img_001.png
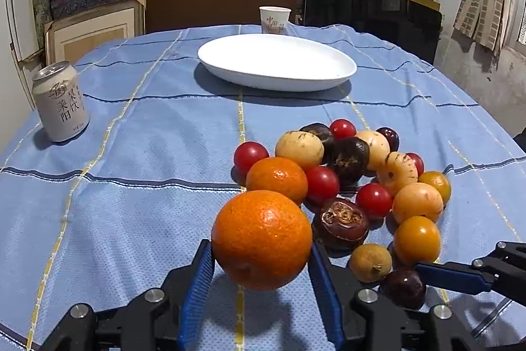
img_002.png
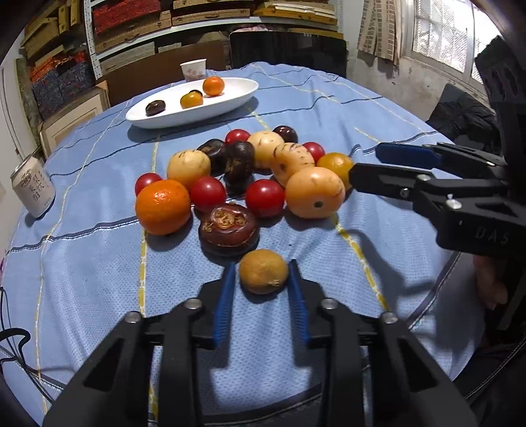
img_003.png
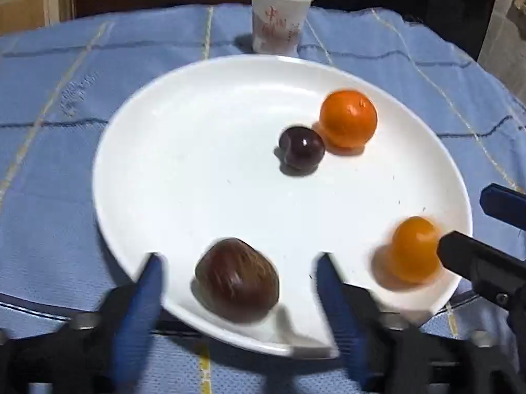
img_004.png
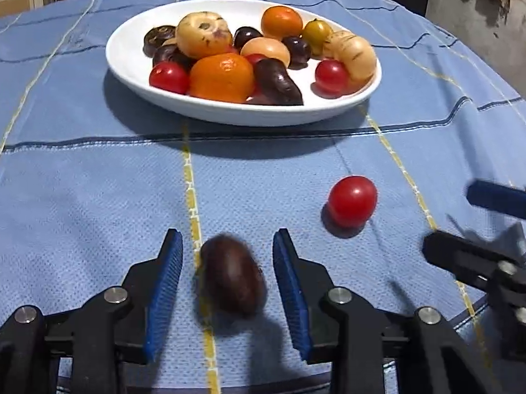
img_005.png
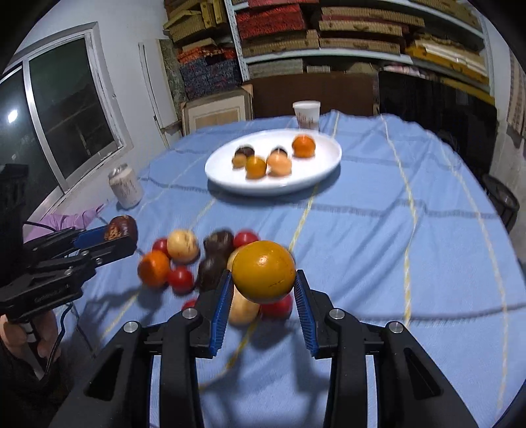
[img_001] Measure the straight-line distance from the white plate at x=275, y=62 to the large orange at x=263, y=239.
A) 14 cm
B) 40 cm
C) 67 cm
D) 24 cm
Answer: B
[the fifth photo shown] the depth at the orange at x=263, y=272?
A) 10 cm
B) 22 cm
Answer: A
